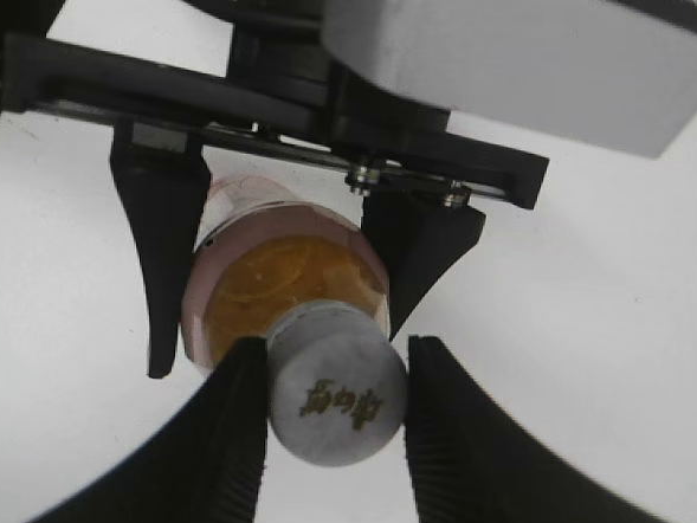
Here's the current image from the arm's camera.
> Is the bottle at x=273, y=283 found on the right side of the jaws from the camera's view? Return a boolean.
false
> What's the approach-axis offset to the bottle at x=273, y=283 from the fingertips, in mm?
~31mm
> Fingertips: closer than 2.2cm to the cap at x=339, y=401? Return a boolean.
true
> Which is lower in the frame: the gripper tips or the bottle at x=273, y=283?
the gripper tips
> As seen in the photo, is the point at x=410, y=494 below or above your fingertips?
below
